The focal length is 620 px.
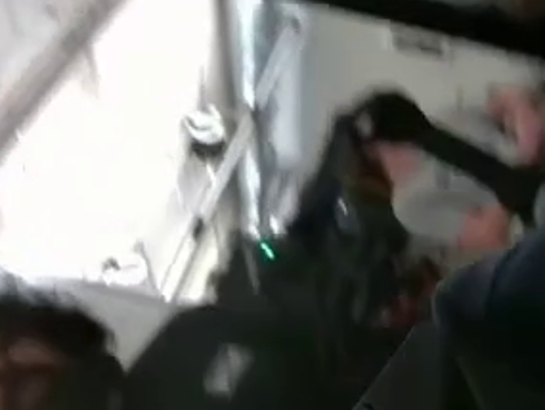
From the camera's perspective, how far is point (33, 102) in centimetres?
302.4

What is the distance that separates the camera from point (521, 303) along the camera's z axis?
0.356 ft

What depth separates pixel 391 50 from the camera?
185.51 inches

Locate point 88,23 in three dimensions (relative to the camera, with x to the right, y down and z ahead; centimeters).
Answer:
(-87.2, -87.8, 329.2)

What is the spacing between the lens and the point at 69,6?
3.22 metres

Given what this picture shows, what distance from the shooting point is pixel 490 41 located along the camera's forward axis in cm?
68.8

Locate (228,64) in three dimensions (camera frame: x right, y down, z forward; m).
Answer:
(-0.295, -1.023, 4.740)

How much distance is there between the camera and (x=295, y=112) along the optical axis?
498.1 centimetres

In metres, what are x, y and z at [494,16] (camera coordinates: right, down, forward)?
(0.248, -0.212, 0.675)

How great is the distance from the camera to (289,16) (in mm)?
4828

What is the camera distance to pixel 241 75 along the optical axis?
4.76 metres

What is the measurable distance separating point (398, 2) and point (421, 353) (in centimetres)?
67.3

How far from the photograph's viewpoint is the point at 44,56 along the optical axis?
3096 mm

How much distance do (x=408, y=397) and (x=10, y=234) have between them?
3483 millimetres
